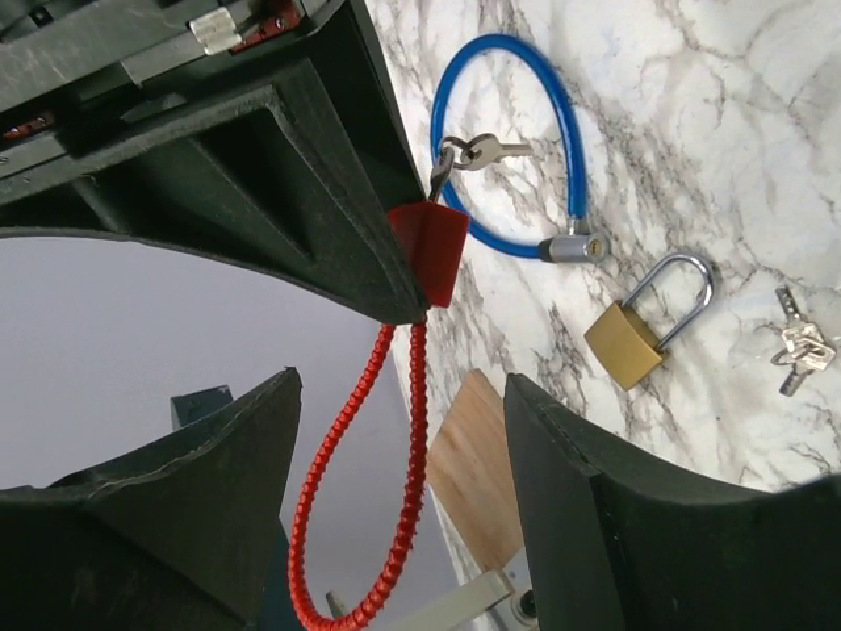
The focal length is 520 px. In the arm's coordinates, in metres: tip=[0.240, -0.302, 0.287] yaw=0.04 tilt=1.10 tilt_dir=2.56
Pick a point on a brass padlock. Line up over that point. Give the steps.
Brass padlock: pixel (623, 342)
Where the gripper would land: (823, 271)
Error right in the picture ≈ -0.111 m
Error up in the picture ≈ -0.075 m
Picture right, in the arm's axes = (cos(yaw), sin(yaw)) = (cos(0.04), sin(0.04)) = (0.999, 0.040)
Picture up, in the arm's axes = (-sin(yaw), cos(yaw)) = (-0.040, 0.999)
Move = error right × picture right + error up × picture up = -0.111 × (0.999, 0.040) + (-0.075) × (-0.040, 0.999) = (-0.108, -0.079) m
Goal = tip + move = (0.240, -0.302) + (-0.108, -0.079) = (0.132, -0.381) m
Length of the move = √((-0.108)² + (-0.079)²) = 0.134 m
Lined up before the move (within 0.02 m)? 0.134 ≥ 0.02, so no
